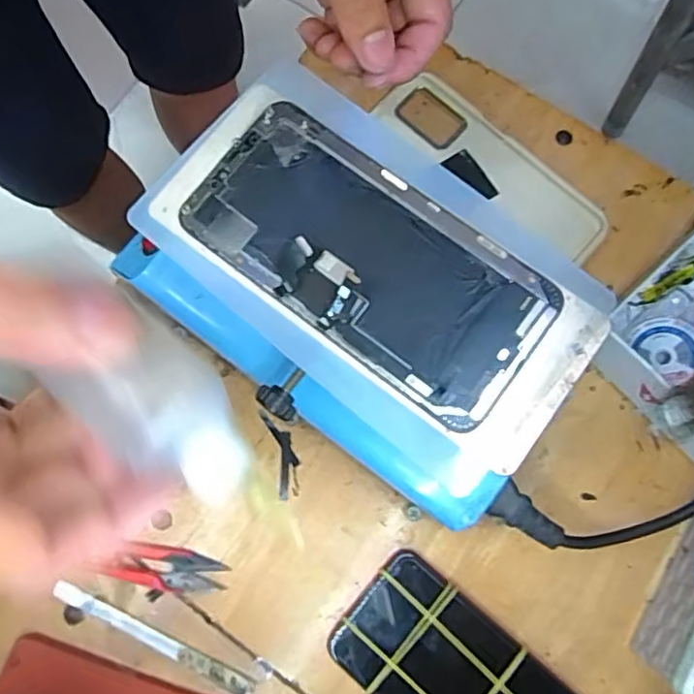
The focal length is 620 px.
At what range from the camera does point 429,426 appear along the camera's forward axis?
245mm

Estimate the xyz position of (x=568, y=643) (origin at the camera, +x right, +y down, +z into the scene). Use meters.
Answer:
(0.125, 0.166, 0.347)

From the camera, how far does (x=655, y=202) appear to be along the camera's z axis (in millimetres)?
405

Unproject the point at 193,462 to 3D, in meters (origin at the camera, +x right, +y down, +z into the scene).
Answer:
(-0.043, 0.033, 0.175)

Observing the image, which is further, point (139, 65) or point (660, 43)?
point (660, 43)

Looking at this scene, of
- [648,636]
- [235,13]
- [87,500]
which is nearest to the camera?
[87,500]

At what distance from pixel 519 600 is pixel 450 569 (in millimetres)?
42

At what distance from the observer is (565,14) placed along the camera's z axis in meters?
1.40

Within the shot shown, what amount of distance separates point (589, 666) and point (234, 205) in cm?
31.1

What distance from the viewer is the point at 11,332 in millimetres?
153

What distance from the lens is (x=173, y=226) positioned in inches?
10.62

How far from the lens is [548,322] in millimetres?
250

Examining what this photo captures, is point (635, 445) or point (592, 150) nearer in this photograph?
point (635, 445)

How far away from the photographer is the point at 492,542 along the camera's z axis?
36.1 centimetres

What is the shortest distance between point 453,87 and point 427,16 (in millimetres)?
141

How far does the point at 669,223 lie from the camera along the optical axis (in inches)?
15.81

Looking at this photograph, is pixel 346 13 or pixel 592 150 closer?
pixel 346 13

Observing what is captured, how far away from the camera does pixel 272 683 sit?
1.139 feet

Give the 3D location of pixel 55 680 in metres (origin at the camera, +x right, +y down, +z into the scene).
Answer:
(-0.163, 0.186, 0.347)

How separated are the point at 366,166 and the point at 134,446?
0.16 meters

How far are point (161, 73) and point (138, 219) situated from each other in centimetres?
59.2

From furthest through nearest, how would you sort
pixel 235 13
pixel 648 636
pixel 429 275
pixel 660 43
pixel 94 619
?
pixel 660 43 > pixel 235 13 > pixel 94 619 > pixel 648 636 > pixel 429 275
